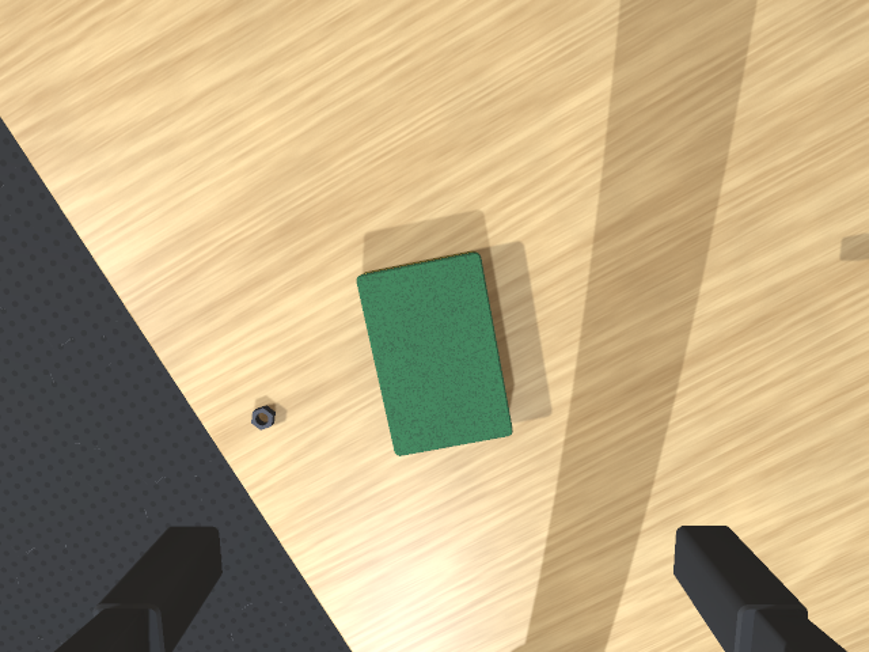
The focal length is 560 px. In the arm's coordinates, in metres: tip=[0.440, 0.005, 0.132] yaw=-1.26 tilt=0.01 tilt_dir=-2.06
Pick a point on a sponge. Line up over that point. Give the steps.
Sponge: at (436, 352)
Going straight down, the gripper lands at: (442, 344)
Error right in the picture ~ -0.004 m
Error up in the picture ~ -0.005 m
Picture right, in the arm's axes = (cos(yaw), sin(yaw)) = (cos(-1.26), sin(-1.26)) = (0.306, -0.952)
Picture up, in the arm's axes = (-sin(yaw), cos(yaw)) = (0.952, 0.306)
Move = error right * picture right + error up * picture up = -0.004 * (0.306, -0.952) + (-0.005) * (0.952, 0.306) = (-0.006, 0.002) m
New position = tip + move = (0.440, 0.005) + (-0.006, 0.002) = (0.434, 0.007) m
Distance to move = sqrt((-0.006)**2 + 0.002**2) = 0.006 m
Lined up already (within 0.02 m)? 0.006 < 0.02, so yes
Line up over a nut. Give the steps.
Nut: at (260, 421)
Going straight down, the gripper lands at: (442, 344)
Error right in the picture ~ -0.116 m
Error up in the picture ~ -0.054 m
Picture right, in the arm's axes = (cos(yaw), sin(yaw)) = (cos(-1.26), sin(-1.26)) = (0.306, -0.952)
Picture up, in the arm's axes = (-sin(yaw), cos(yaw)) = (0.952, 0.306)
Move = error right * picture right + error up * picture up = -0.116 * (0.306, -0.952) + (-0.054) * (0.952, 0.306) = (-0.087, 0.094) m
New position = tip + move = (0.440, 0.005) + (-0.087, 0.094) = (0.353, 0.099) m
Distance to move = sqrt((-0.087)**2 + 0.094**2) = 0.128 m
Lined up already (within 0.02 m)? 0.128 >= 0.02, so no
